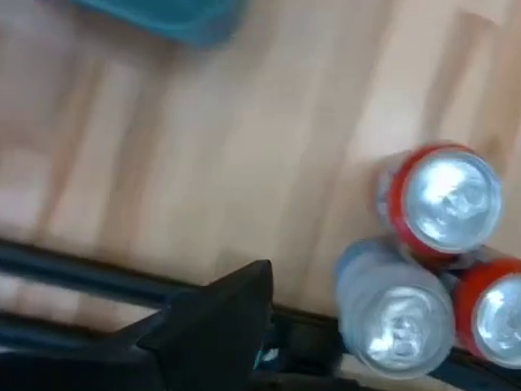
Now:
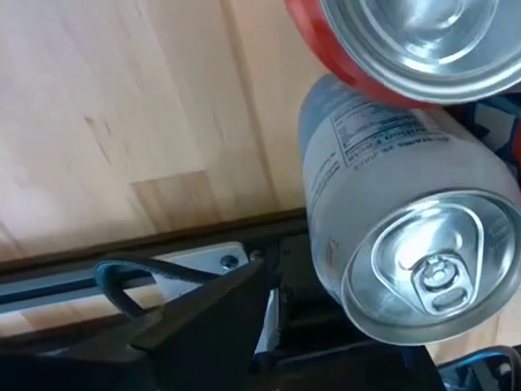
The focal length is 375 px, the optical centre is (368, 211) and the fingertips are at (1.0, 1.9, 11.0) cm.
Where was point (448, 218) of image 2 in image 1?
[418, 301]
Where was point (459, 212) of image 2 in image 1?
[423, 301]
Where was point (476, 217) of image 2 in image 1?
[429, 307]
